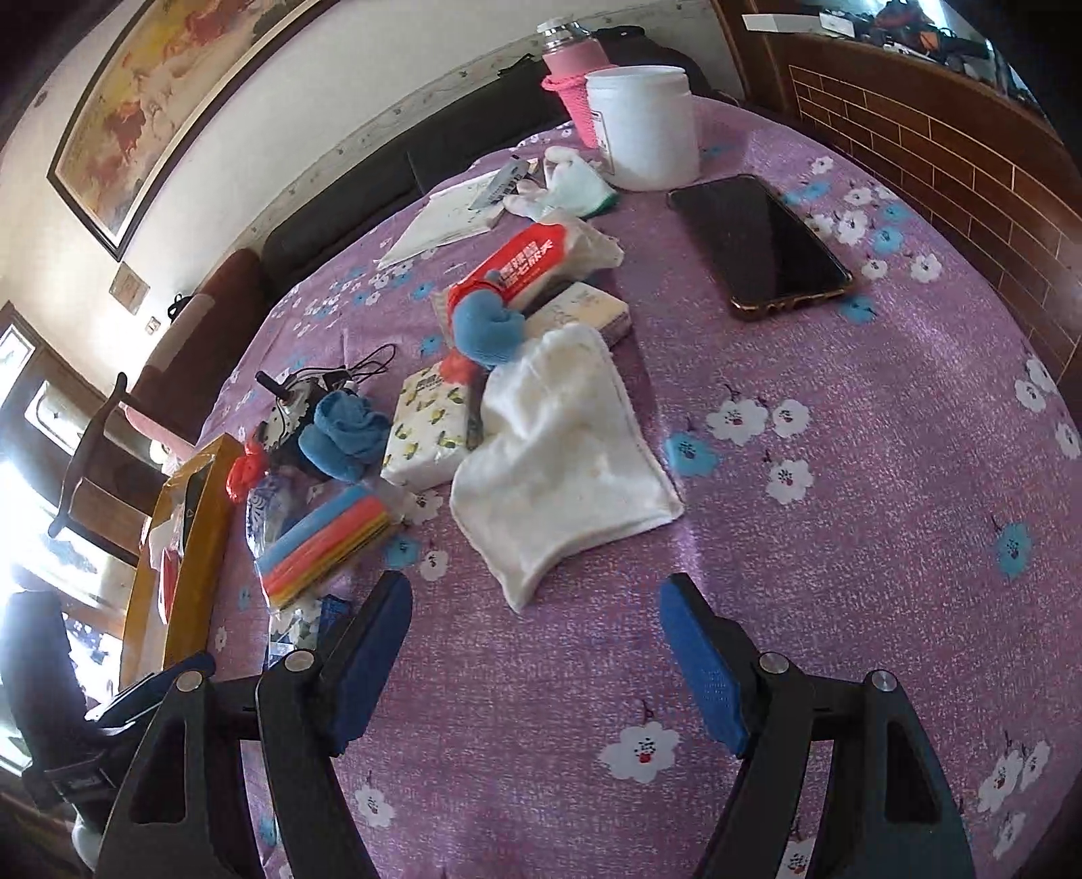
grip width for the white cloth at (561,477): 9.5 cm
the white cloth at (561,477) distance to camera: 17.9 cm
